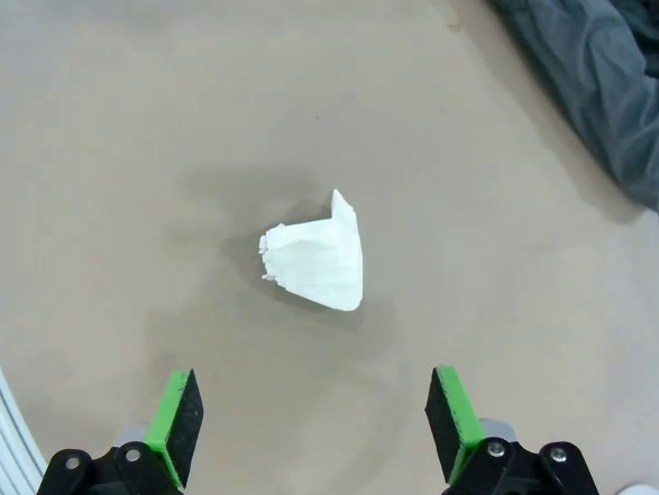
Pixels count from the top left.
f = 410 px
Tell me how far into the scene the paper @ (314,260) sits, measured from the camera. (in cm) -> 22.6 cm or so.
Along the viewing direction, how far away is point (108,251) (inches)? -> About 9.1 in from the camera.
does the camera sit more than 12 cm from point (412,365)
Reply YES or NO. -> YES
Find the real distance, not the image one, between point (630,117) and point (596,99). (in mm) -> About 31 mm, straight-line.
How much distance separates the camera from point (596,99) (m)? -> It's roughly 0.250 m from the lens.
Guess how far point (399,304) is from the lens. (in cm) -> Its depth is about 26.7 cm.
